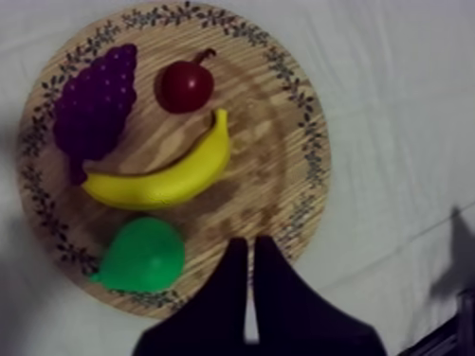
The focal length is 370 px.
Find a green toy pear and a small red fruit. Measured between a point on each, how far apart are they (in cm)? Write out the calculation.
Green toy pear: at (146, 257), depth ≈ 29.6 cm
Small red fruit: at (186, 88), depth ≈ 32.1 cm
Difference across the image ≈ 15.0 cm
Depth difference = 32.1 − 29.6 = 2.5 cm
Distance = √(difference across the image² + depth difference²) = √(15.0² + 2.5²) = 15.2 cm
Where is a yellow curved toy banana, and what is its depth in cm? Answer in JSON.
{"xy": [165, 180], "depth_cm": 32.5}
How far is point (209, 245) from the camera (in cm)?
37.3
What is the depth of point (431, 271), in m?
0.456
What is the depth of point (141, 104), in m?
0.353
